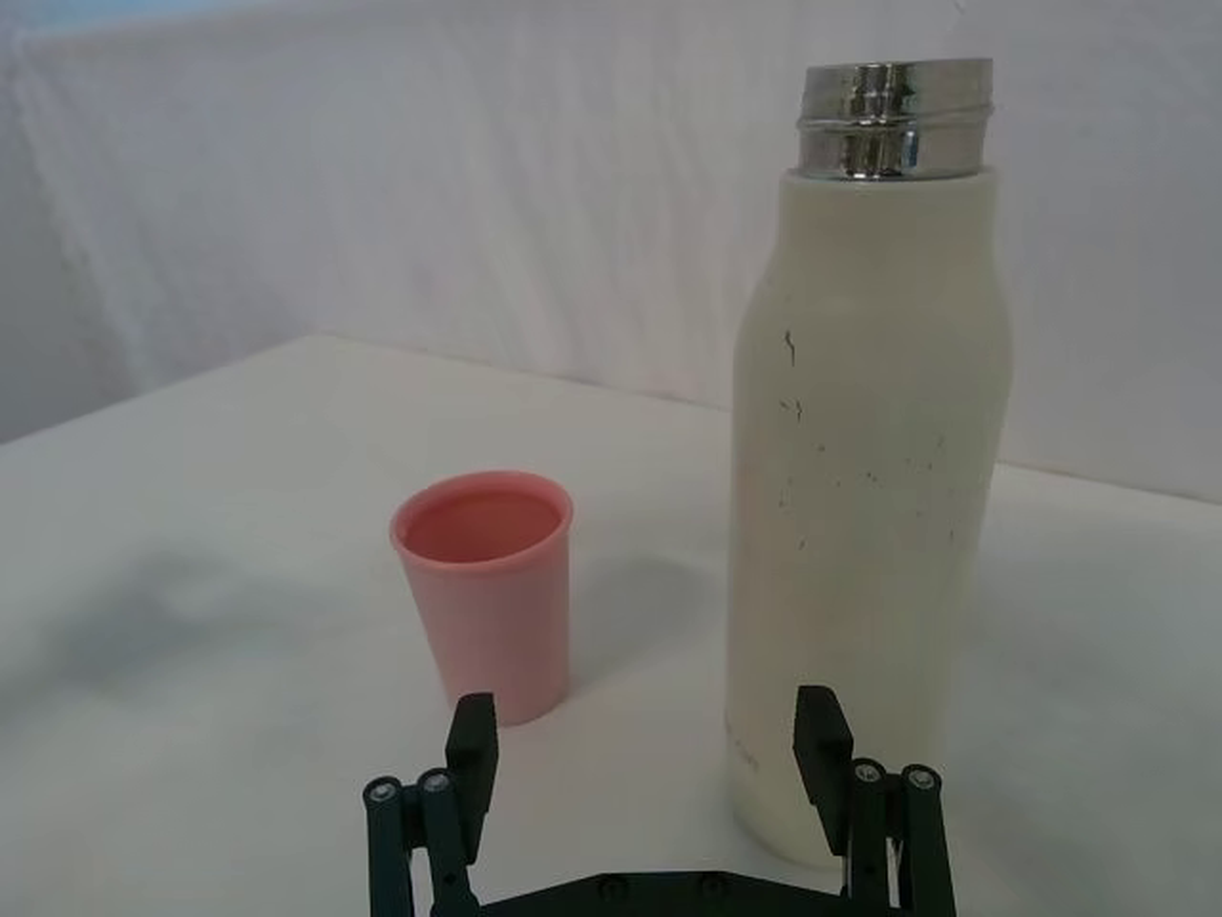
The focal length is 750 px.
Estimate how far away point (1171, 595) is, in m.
0.344
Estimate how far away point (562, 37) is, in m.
0.481
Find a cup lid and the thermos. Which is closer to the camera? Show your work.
Cup lid: pixel (489, 593), depth ~ 25.7 cm
Thermos: pixel (867, 478), depth ~ 18.1 cm
Comparison: 18.1 < 25.7
Closer to the camera: thermos
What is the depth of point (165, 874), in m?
0.246
